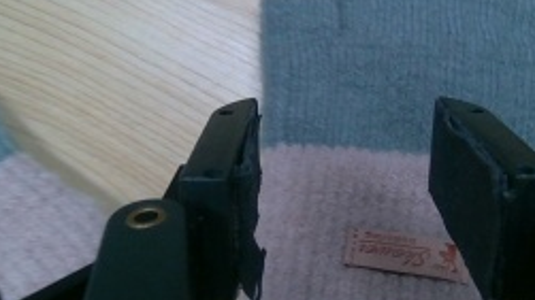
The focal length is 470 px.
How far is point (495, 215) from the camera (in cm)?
7.2
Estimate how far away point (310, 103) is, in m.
0.162
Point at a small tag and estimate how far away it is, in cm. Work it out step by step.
Location: (378, 250)
Opposite edges: (405, 274), (411, 236)
Span in pixels = sqrt((411 - 405)^2 + (274 - 236)^2) = 38 px
True span ≈ 1.0 cm
Distance = focal length * true span / span in pixels = 470 * 1.0 / 38 = 12.4 cm
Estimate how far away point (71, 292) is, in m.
0.062
